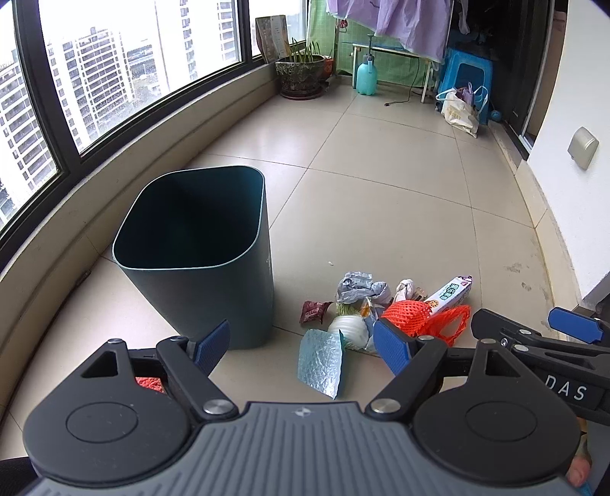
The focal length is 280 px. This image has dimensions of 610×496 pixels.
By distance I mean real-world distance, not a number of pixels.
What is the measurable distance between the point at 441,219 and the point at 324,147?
0.538 m

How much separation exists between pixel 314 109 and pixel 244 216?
1.112m

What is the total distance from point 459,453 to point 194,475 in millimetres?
51

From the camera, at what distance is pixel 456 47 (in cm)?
133.3

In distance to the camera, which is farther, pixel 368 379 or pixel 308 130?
pixel 308 130

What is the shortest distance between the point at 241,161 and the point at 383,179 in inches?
20.37

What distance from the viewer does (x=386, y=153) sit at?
106.7 centimetres

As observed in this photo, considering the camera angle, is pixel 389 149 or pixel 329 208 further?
pixel 389 149

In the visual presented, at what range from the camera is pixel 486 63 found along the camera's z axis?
1236 mm

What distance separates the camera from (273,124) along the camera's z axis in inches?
48.40

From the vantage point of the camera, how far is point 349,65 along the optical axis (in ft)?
5.664

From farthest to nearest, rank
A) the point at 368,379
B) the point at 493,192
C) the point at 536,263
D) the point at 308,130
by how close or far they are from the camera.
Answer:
the point at 308,130 > the point at 493,192 > the point at 536,263 > the point at 368,379

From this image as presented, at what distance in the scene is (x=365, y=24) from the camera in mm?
1288

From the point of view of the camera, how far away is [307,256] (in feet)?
2.348

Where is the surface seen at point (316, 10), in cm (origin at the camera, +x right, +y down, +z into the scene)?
(6.3, -182.2, 153.3)

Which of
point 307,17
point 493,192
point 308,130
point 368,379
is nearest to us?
point 368,379

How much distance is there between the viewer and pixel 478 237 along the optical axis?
775 millimetres

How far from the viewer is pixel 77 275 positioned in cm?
63.0

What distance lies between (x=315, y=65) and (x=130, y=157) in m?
1.187

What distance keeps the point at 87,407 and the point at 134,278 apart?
1.112 ft

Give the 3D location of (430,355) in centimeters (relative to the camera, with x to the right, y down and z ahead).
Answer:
(4.1, 3.3, 8.6)

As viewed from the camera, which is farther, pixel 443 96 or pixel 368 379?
pixel 443 96

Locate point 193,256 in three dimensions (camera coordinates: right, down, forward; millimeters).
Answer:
(-240, -2, 570)
